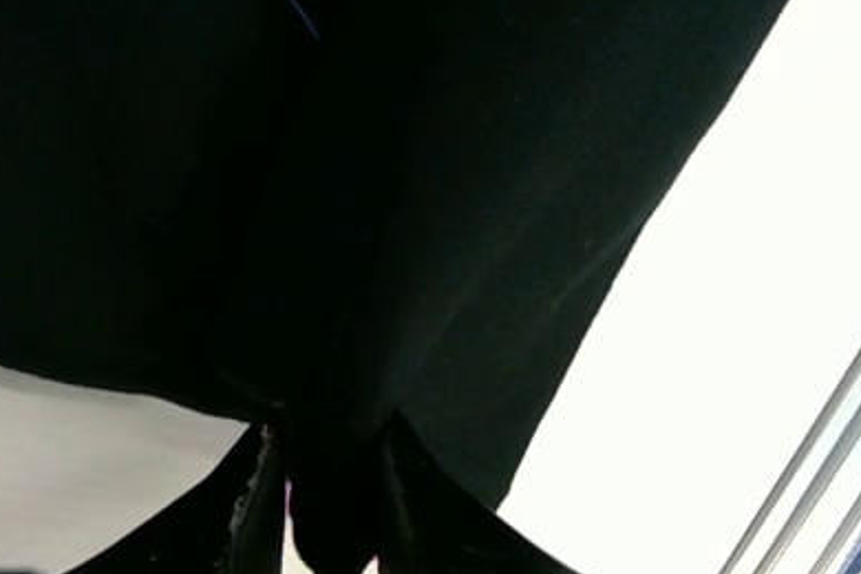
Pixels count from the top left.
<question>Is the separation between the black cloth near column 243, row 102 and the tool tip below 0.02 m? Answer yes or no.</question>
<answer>No.</answer>
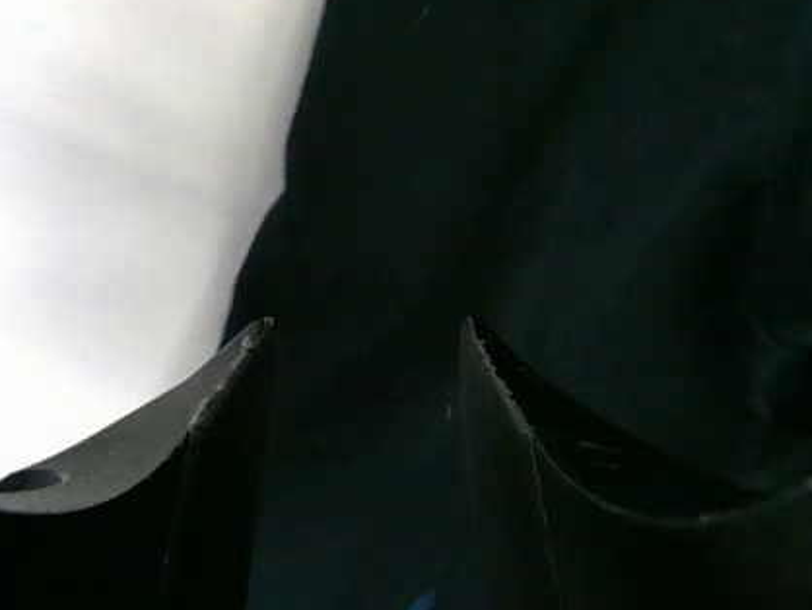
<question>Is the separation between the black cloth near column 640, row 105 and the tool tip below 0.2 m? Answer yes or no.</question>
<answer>Yes.</answer>
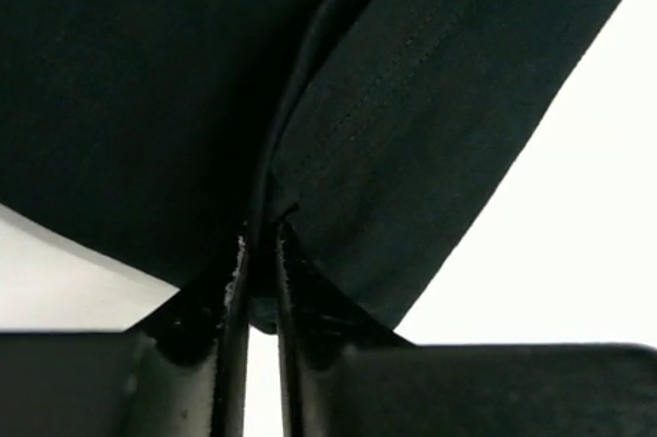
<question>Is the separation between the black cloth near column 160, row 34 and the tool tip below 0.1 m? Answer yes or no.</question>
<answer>Yes.</answer>
